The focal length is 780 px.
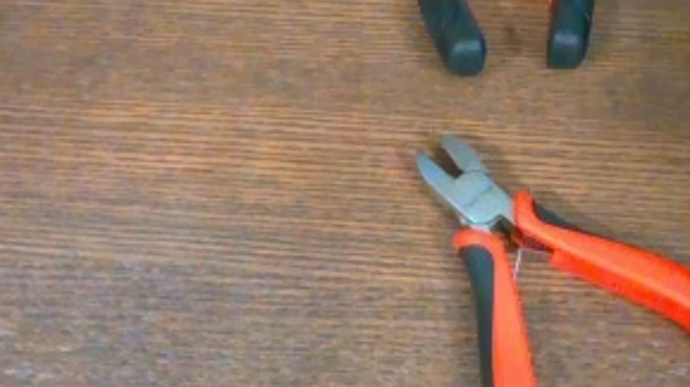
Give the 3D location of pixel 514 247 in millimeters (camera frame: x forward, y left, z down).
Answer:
(202, -45, 14)

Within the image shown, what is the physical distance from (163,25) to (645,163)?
153mm

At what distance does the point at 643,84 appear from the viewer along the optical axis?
0.221m

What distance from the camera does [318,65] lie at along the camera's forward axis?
23.6 centimetres

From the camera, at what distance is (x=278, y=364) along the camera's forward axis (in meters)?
0.196

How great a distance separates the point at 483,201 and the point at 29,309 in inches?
4.73

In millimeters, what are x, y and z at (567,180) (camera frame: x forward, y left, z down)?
(210, -62, -4)

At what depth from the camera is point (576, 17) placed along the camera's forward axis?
0.710 ft

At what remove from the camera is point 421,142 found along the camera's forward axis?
22.1 cm

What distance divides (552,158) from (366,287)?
6.3 cm

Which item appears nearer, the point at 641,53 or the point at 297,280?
the point at 297,280

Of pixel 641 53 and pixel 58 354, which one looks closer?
pixel 58 354

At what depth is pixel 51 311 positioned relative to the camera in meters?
0.210

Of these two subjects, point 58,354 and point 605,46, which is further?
point 605,46

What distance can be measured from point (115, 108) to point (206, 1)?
4.6 cm

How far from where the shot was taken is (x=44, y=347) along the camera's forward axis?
0.674ft

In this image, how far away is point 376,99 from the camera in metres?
0.229

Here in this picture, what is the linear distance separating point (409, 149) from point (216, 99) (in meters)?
0.060

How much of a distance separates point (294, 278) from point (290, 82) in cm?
6.2

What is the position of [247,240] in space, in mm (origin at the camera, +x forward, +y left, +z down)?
(212, 25, 12)

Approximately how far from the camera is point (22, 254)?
21.8 cm
